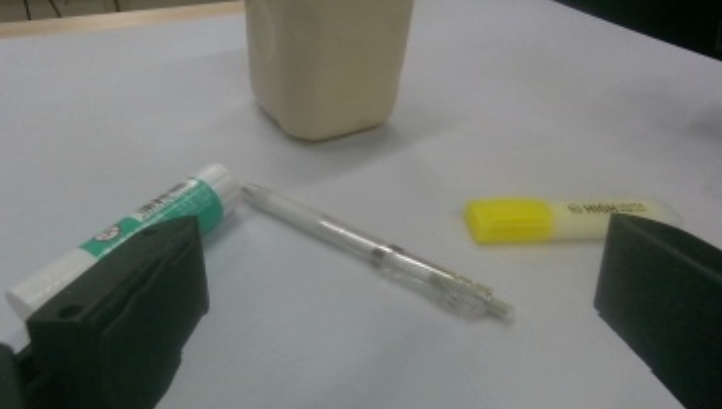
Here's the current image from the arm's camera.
Operator: which one is more distant the spot at pixel (68, 239) or the spot at pixel (375, 159)
Robot: the spot at pixel (375, 159)
Operator: Which object, the spot at pixel (460, 304) or the highlighter at (562, 218), has more distance to the camera?
Robot: the highlighter at (562, 218)
Operator: Report the depth value at the spot at pixel (666, 247).
Robot: around 2.8 inches
Operator: Compare the depth of the spot at pixel (171, 271) and the pen at (375, 253); which is closer to the camera?
Robot: the spot at pixel (171, 271)
Operator: When you look at this picture and think about how far things are from the camera, which would you say is nearer, the spot at pixel (78, 397) or the spot at pixel (306, 21)?
Robot: the spot at pixel (78, 397)
